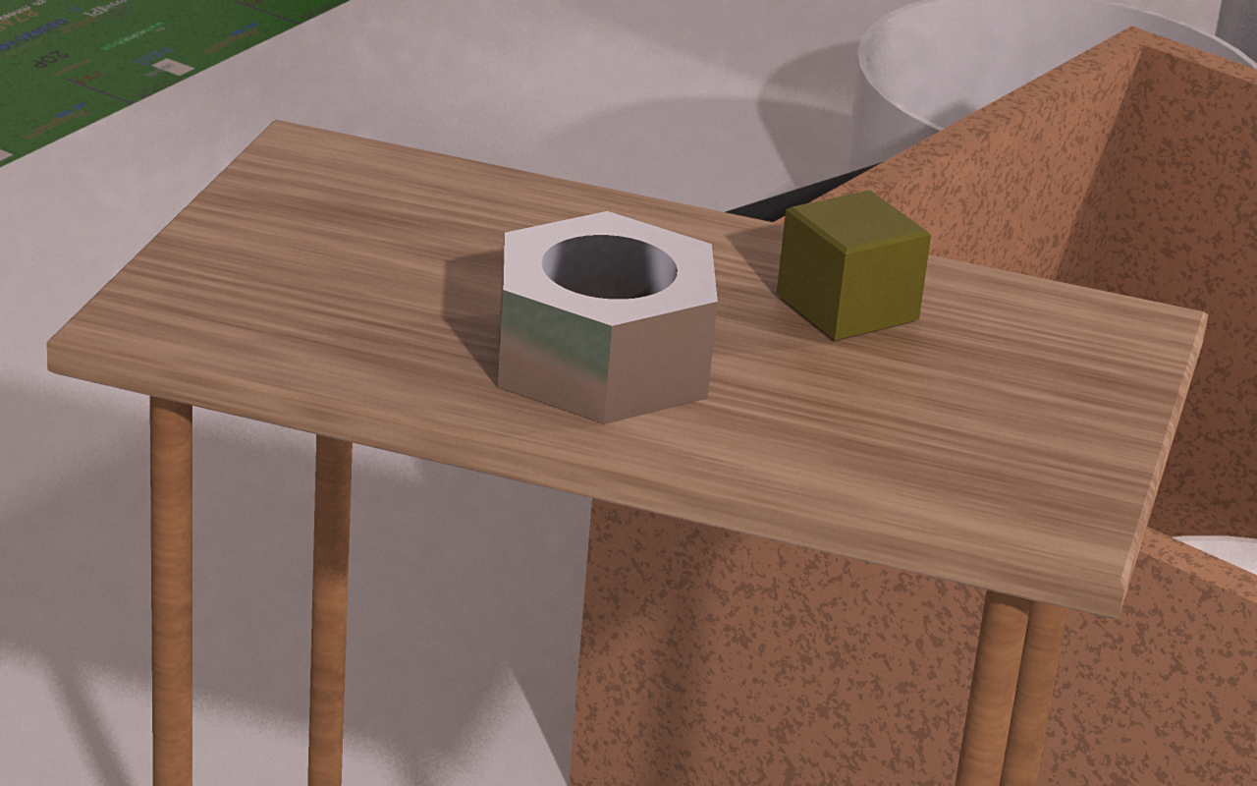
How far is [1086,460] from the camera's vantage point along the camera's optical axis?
535 millimetres

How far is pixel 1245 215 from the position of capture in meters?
1.040

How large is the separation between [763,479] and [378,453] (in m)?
0.583

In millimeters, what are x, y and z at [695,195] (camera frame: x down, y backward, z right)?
(-86, -1295, 29)

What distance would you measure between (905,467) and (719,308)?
63 mm

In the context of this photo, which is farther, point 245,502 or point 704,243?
point 245,502

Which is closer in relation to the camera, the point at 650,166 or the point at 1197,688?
the point at 1197,688

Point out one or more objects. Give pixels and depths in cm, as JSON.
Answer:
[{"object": "nut", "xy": [606, 337], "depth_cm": 52.5}]

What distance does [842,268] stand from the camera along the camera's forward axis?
21.96 inches

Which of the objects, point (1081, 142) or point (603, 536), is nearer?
point (603, 536)

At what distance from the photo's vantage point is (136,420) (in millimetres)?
1100

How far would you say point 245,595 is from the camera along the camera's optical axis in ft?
3.305

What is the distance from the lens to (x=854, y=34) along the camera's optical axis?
146.0cm

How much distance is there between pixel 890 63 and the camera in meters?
1.251

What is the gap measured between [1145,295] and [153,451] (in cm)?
59.0

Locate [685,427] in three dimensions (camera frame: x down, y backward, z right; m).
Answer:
(0.006, -0.535, 0.010)

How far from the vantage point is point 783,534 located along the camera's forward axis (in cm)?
51.7

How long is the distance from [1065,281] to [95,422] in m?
0.358
